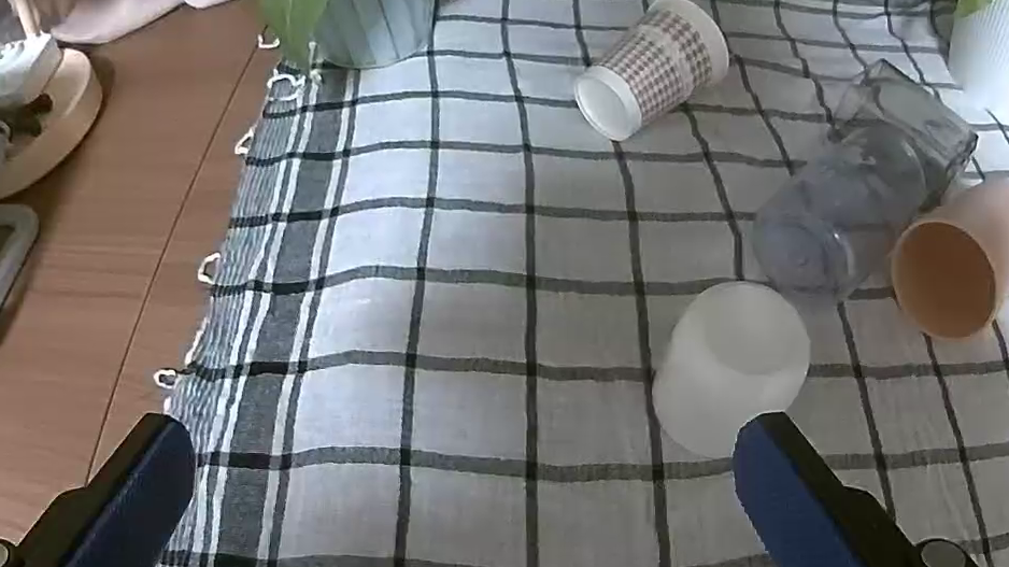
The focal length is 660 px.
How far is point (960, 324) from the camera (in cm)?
30.0
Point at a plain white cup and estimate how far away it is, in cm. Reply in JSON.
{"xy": [737, 363], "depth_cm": 25.6}
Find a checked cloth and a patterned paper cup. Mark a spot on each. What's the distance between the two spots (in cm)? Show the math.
Checked cloth: at (444, 566), depth: about 27.0 cm
Patterned paper cup: at (677, 52), depth: about 40.7 cm
Difference across the image: about 30.6 cm
Depth difference = 40.7 - 27.0 = 13.7 cm
Straight-line distance = sqrt(difference across the image^2 + depth difference^2) = sqrt(30.6^2 + 13.7^2) = 33.5 cm
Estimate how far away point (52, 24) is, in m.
0.588
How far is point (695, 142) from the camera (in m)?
0.430
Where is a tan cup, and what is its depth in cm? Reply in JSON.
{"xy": [957, 260], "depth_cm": 31.6}
